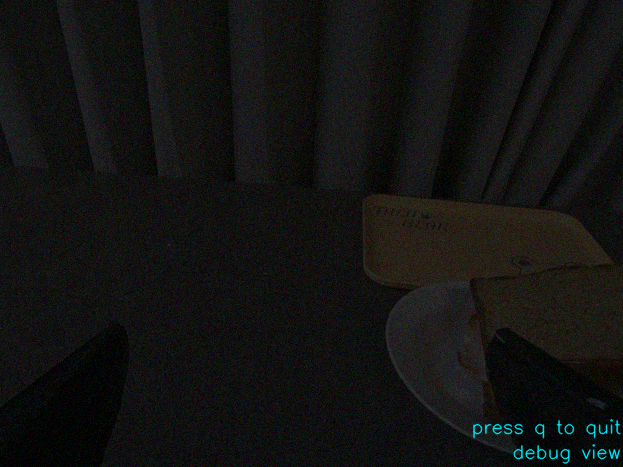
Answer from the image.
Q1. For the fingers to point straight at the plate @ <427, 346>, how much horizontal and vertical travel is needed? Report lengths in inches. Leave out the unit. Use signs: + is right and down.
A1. +5.7, +8.8

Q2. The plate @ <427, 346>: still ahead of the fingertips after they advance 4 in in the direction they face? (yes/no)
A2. yes

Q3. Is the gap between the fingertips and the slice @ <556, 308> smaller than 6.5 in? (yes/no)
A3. no

